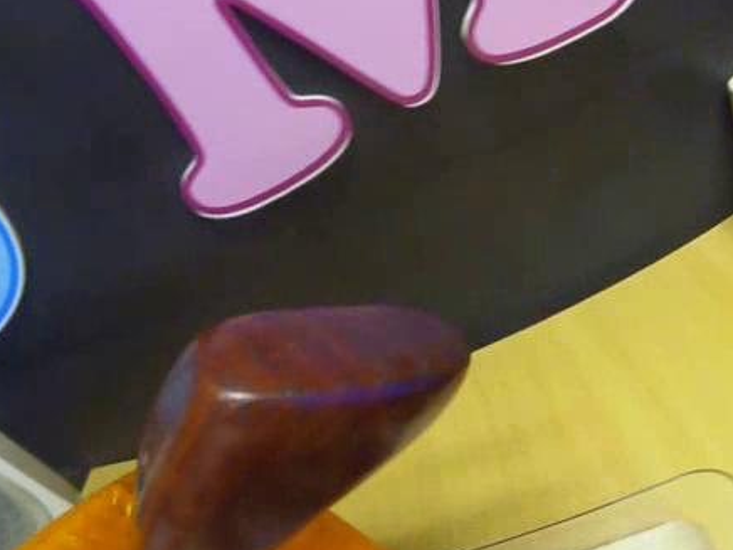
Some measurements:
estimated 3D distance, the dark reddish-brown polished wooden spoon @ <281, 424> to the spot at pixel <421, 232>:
37.5 centimetres
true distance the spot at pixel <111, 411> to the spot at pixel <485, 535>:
38.5 centimetres
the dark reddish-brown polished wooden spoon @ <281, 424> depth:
5.5 centimetres
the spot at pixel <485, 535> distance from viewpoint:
41.7 centimetres
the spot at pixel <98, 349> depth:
41.3 centimetres
